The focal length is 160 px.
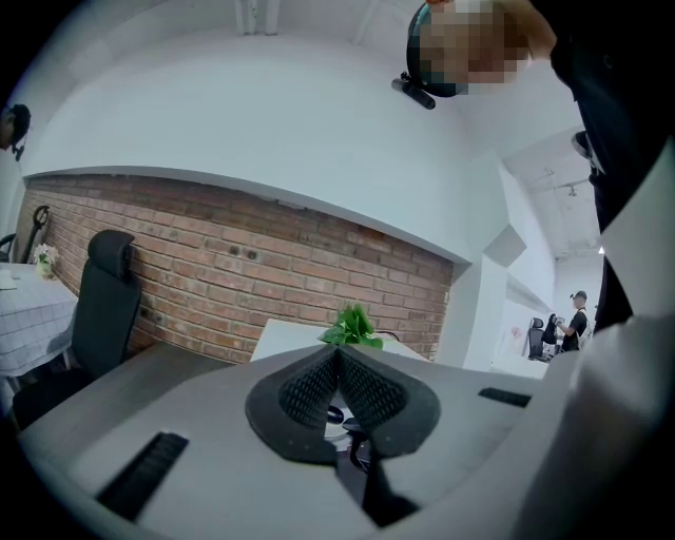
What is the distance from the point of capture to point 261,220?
0.555m

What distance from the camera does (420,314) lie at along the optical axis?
0.754 metres

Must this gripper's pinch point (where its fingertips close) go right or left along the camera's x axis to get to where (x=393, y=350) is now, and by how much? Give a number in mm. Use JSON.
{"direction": "right", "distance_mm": 147}

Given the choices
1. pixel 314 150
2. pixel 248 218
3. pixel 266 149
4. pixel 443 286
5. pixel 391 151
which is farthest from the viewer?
pixel 443 286

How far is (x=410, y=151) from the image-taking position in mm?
628

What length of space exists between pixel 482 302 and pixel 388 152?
878 mm

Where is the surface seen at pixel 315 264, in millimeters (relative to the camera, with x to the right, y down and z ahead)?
(-82, -15, 611)

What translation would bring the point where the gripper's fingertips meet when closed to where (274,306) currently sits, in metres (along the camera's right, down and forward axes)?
(-0.239, 0.089, 0.449)

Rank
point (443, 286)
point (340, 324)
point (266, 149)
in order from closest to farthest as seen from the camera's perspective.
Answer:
point (340, 324)
point (266, 149)
point (443, 286)

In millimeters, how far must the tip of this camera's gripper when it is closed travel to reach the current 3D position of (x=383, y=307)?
626

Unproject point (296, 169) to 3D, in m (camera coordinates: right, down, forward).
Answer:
(-0.134, -0.331, 0.474)

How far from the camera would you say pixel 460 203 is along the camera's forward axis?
28.20 inches

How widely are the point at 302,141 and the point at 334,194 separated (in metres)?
0.244

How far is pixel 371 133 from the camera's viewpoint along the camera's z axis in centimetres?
57.0

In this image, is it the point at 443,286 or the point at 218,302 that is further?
the point at 443,286

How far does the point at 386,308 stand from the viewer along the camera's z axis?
2.281ft

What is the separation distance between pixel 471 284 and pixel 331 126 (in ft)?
3.332

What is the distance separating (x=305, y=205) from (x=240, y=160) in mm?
271

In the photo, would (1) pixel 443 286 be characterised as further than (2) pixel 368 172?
Yes

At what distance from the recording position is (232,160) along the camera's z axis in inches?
16.21

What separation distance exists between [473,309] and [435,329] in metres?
0.235

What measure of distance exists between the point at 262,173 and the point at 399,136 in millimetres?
662

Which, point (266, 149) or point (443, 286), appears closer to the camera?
point (266, 149)

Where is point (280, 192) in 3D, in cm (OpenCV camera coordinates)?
(-18.9, -25.1, 48.2)

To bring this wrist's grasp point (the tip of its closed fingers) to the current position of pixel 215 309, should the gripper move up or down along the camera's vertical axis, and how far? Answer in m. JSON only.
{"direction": "down", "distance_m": 0.100}

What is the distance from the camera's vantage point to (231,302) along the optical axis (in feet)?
1.684

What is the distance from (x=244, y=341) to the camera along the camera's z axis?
516 mm
